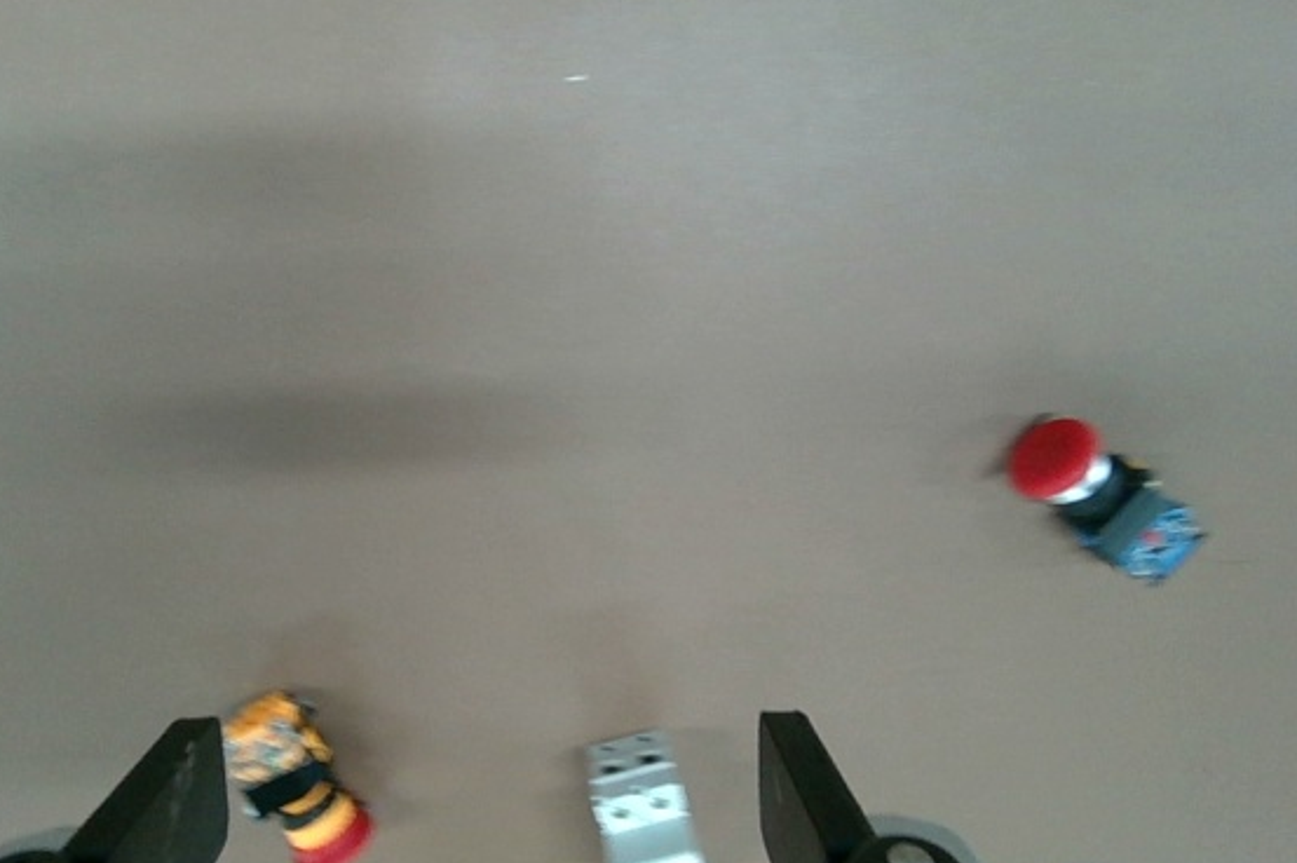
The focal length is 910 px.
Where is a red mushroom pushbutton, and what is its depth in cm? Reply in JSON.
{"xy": [1058, 465], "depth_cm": 37.0}
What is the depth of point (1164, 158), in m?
0.363
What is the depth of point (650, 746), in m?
0.412
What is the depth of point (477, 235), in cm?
35.7
